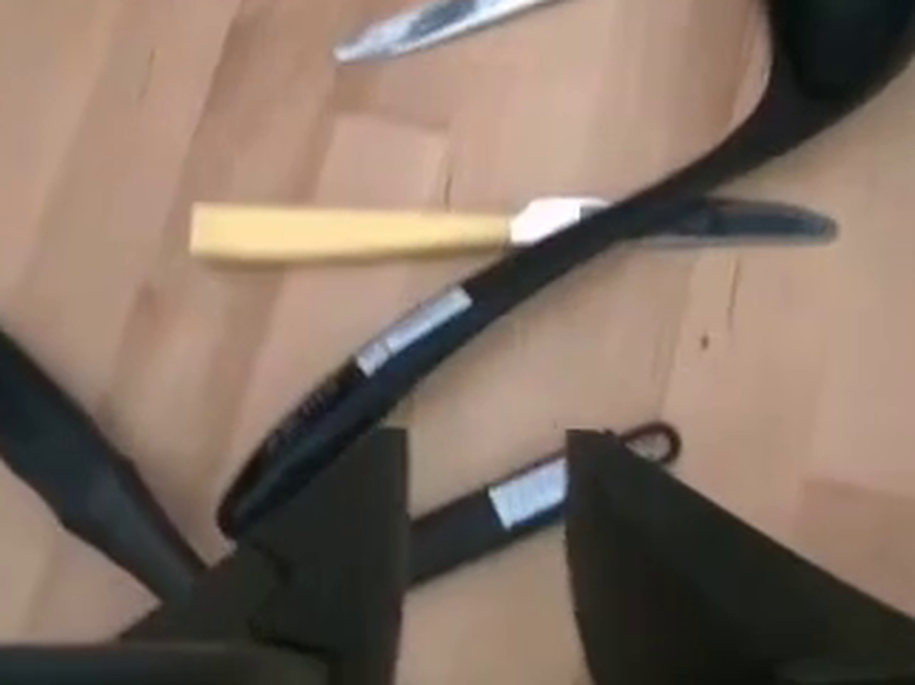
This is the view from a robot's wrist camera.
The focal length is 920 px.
Can you tell me which way the gripper should slide sideways to line up with the black handle located at column 18, row 407?

Left.

Is a 83 mm forward movement of the gripper going to overshoot the black handle located at column 18, row 407 with the fingertips? (Y/N)

N.

